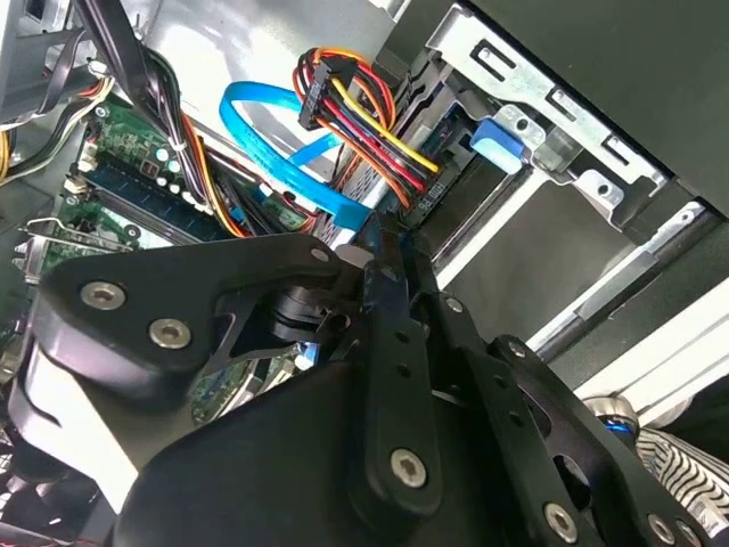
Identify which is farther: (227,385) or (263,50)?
(227,385)

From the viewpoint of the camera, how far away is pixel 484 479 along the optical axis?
0.075 metres

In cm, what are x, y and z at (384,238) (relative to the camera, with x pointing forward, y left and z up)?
(13.4, -0.7, 1.0)

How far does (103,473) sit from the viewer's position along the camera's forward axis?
0.065m

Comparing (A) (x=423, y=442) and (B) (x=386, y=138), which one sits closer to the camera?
(A) (x=423, y=442)

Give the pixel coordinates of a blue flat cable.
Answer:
[268, 156]

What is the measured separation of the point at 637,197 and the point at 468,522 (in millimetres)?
117

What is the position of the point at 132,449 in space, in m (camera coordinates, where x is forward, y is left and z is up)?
(0.062, 0.032, -0.025)

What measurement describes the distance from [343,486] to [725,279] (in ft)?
0.474

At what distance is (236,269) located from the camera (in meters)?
0.091

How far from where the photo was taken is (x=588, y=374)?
0.548 feet

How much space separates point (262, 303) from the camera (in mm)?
105

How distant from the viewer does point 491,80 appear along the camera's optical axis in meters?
0.120

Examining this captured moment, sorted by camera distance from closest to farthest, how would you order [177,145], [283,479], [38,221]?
1. [283,479]
2. [177,145]
3. [38,221]

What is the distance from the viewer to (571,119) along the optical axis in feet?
0.406

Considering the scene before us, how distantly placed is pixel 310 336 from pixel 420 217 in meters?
0.068

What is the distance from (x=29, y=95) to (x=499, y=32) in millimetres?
213

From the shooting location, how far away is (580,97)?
121 millimetres
